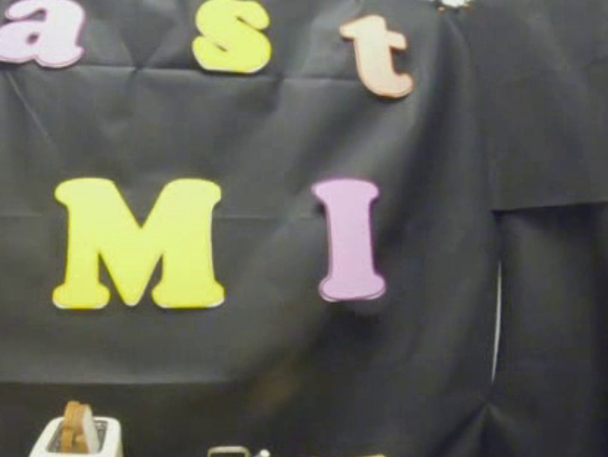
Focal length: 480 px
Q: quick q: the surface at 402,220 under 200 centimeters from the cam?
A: yes
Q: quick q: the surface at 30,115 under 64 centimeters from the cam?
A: no
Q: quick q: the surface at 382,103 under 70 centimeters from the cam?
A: no
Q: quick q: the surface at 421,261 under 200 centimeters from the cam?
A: yes
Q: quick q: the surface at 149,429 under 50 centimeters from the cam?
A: no
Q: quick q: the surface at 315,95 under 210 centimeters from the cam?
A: yes
